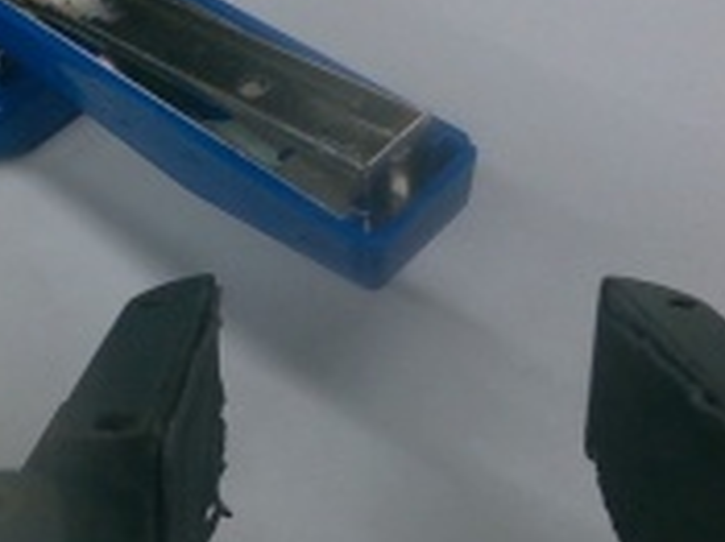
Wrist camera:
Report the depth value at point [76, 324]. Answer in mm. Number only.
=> 149
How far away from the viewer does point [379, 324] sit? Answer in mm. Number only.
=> 150
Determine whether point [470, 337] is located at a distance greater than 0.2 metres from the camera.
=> no
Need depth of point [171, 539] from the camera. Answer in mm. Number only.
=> 71
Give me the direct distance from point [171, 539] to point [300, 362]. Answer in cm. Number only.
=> 7.5
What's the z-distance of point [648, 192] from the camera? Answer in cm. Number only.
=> 16.7
